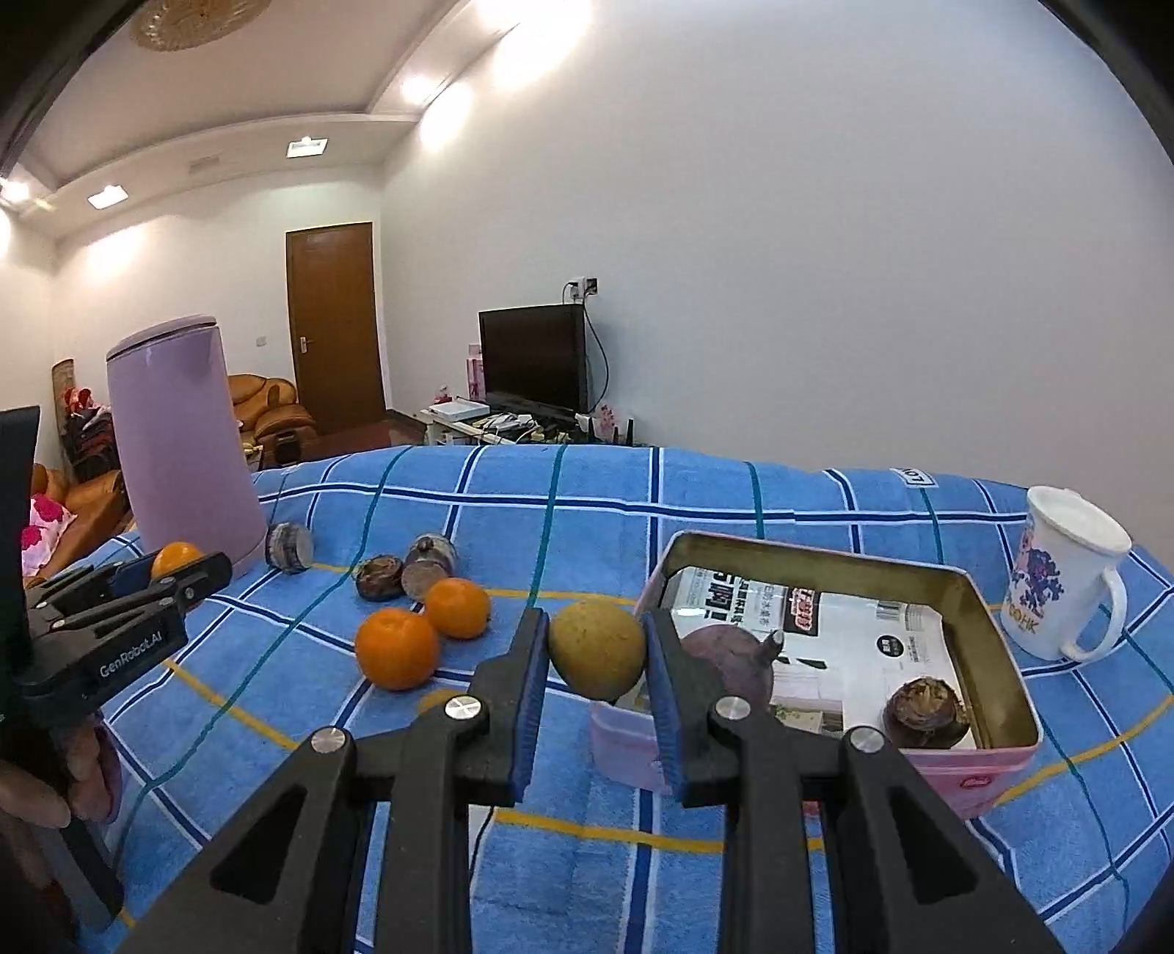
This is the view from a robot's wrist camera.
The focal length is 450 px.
Q: The yellow-green fruit at x=597, y=649 narrower than 54 millimeters?
A: Yep
Q: Where is the yellow-green fruit at x=597, y=649 relative to the brown fruit at x=926, y=711 in the image, left or right?
A: Left
